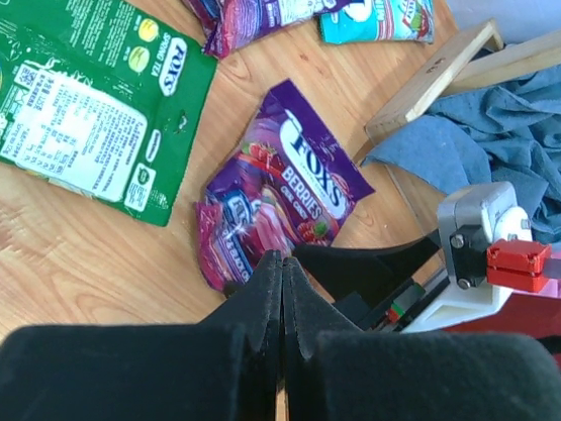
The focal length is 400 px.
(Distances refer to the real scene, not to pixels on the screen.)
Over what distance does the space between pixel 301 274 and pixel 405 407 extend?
90 mm

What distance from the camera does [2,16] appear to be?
0.681 feet

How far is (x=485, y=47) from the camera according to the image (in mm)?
473

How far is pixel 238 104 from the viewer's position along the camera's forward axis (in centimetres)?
32.0

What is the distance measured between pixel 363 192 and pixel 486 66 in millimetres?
186

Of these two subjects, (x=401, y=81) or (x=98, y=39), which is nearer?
(x=98, y=39)

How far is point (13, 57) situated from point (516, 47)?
0.420 meters

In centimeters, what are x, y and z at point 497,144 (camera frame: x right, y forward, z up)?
(24.2, 43.6, 7.3)

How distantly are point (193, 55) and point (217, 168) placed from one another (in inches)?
3.31

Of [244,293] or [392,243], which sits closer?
[244,293]

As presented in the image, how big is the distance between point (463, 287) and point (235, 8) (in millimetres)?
242

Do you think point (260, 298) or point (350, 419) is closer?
point (350, 419)

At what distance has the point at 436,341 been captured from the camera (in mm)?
34

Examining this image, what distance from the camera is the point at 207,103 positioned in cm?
30.4

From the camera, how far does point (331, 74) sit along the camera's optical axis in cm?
38.3

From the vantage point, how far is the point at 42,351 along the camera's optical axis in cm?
3.3

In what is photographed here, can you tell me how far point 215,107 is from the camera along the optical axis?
0.308 metres

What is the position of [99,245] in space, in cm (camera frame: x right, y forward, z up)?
(-11.6, 25.2, -2.3)

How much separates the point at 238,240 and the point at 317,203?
0.080 m

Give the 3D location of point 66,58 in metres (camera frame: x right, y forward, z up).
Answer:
(-0.122, 0.224, 0.087)

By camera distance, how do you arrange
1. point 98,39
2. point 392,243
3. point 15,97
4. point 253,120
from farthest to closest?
1. point 392,243
2. point 253,120
3. point 98,39
4. point 15,97

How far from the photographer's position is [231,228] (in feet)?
0.914

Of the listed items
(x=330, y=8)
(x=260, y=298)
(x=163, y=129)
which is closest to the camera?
(x=260, y=298)
